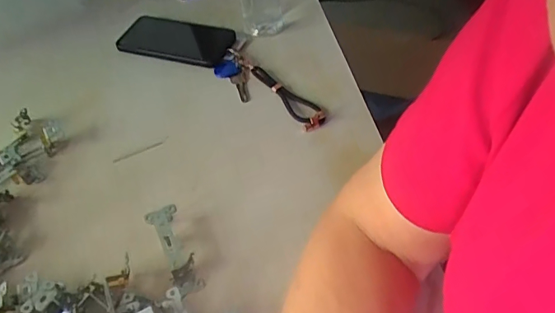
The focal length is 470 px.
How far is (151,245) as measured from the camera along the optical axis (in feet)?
1.616

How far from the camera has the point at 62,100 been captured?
825 millimetres

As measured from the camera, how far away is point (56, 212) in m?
0.517

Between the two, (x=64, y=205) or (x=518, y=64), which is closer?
(x=518, y=64)

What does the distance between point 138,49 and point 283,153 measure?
26.9 cm

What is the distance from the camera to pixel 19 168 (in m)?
0.555

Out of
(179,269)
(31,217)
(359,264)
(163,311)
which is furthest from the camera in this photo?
(31,217)

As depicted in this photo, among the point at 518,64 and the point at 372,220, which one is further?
the point at 372,220

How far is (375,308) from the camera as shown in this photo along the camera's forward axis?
13.91 inches

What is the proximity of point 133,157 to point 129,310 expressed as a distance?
20.1 centimetres

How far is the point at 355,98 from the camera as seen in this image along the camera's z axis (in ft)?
1.915

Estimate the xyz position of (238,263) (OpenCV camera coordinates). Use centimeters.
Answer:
(-3.7, 10.2, 45.0)

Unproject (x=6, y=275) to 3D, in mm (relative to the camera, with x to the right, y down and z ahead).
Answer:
(-268, 118, 465)

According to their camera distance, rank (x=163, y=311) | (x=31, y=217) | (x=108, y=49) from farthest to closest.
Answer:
(x=108, y=49)
(x=31, y=217)
(x=163, y=311)

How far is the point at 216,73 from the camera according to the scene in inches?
25.24

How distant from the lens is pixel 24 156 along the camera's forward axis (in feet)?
1.802

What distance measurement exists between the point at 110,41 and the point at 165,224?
0.311 m

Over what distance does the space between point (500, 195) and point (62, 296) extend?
1.202ft

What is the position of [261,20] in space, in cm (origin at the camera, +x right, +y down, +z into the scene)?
(-2.4, -20.1, 69.2)

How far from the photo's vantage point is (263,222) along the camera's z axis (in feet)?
1.587

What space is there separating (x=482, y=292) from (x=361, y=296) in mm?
102

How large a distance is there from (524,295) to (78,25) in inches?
25.12
